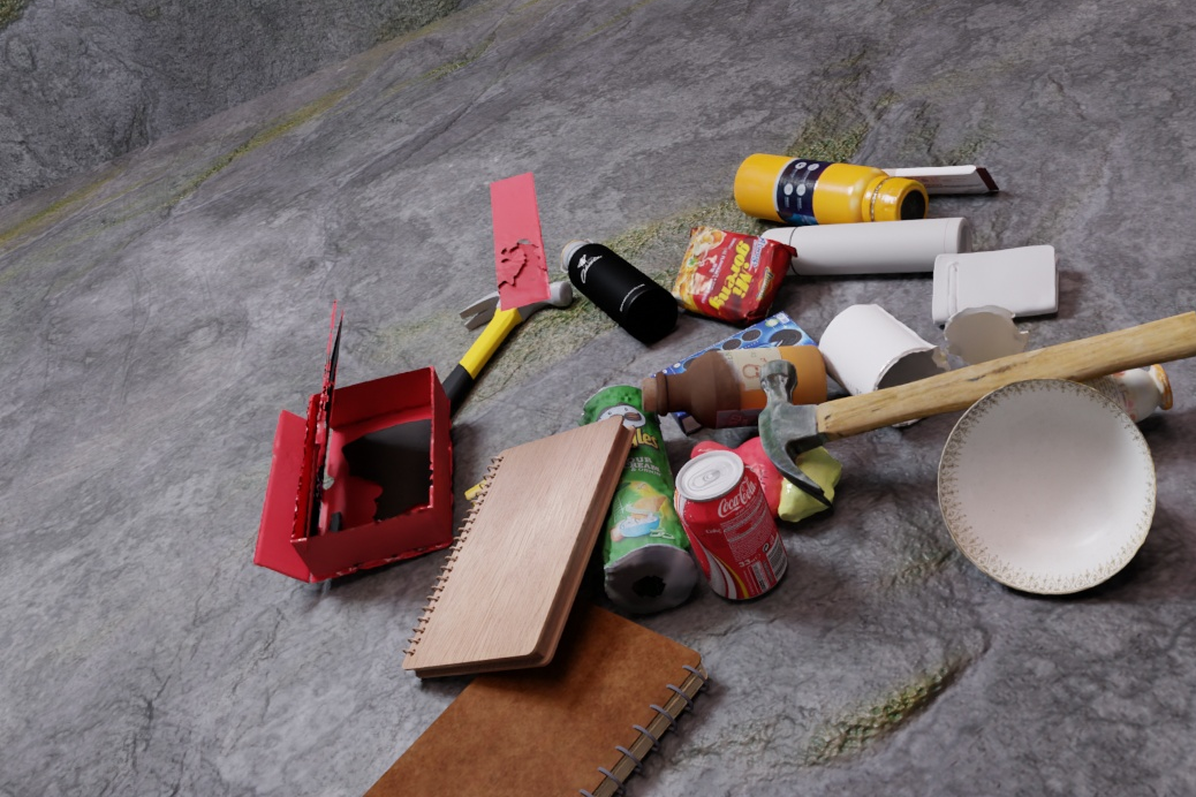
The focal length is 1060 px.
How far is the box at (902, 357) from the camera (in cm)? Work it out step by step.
Edge pixels: (823, 357), (1014, 316)
True span parallel to the image plane ≈ 16.6 cm
Span in the image = sqrt((1014 - 823)^2 + (357 - 316)^2) = 195 px
Distance = focal length * true span / span in the image = 1060 * 16.6 / 195 = 90.2 cm
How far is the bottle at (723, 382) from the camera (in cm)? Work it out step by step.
Edge pixels: (641, 393), (827, 380)
True span parallel to the image plane ≈ 16.1 cm
Span in the image = sqrt((827 - 641)^2 + (393 - 380)^2) = 186 px
Distance = focal length * true span / span in the image = 1060 * 16.1 / 186 = 91.8 cm
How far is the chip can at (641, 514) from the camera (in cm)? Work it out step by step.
Edge pixels: (600, 389), (663, 612)
True span parallel to the image plane ≈ 19.1 cm
Span in the image = sqrt((663 - 600)^2 + (612 - 389)^2) = 232 px
Distance = focal length * true span / span in the image = 1060 * 19.1 / 232 = 87.3 cm
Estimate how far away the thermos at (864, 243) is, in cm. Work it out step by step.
Edge pixels: (761, 236), (967, 224)
True span parallel to the image plane ≈ 21.3 cm
Span in the image = sqrt((967 - 761)^2 + (236 - 224)^2) = 206 px
Distance = focal length * true span / span in the image = 1060 * 21.3 / 206 = 109.6 cm
